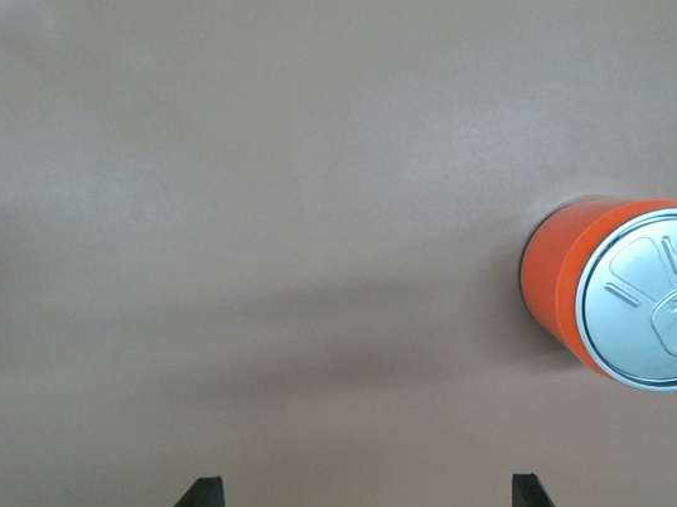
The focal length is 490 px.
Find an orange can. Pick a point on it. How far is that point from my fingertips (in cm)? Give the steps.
Where the fingertips would meet: pixel (369, 482), depth ≈ 16.4 cm
Orange can: pixel (648, 286), depth ≈ 42.0 cm
Ahead = object depth - fingertip depth = 42.0 - 16.4 = 25.6 cm
Right of the fingertips ≈ 22.4 cm
Down from the fingertips ≈ -7.5 cm
Total distance = sqrt(ahead^2 + right^2 + down^2) = sqrt(25.6^2 + 22.4^2 + (-7.5)^2) = 34.8 cm
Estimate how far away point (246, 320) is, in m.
0.651
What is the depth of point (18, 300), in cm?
65.8
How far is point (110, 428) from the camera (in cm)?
69.2
